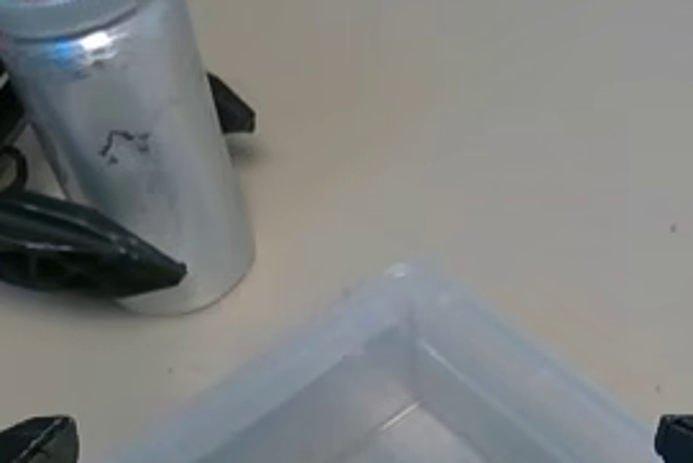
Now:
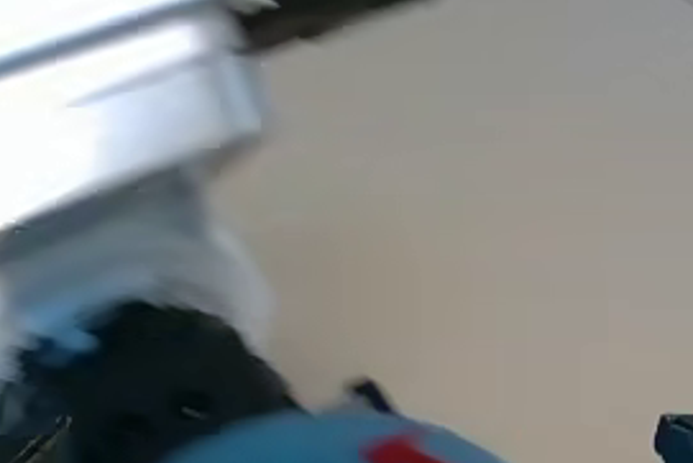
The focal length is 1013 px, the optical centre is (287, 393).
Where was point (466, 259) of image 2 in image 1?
out of view
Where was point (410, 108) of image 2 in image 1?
out of view
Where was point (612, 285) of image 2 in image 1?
out of view
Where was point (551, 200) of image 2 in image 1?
out of view
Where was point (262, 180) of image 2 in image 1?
out of view
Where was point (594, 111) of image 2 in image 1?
out of view
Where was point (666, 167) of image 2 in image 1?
out of view
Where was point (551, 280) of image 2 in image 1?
out of view
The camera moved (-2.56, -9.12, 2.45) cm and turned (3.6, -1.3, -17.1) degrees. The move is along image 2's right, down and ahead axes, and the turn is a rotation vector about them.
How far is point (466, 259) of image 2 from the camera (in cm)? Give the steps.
Match in image 1: out of view, so can't triangulate
Depth ~ 42.8 cm
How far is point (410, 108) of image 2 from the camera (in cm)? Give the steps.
Match in image 1: out of view, so can't triangulate
Depth ~ 52.1 cm
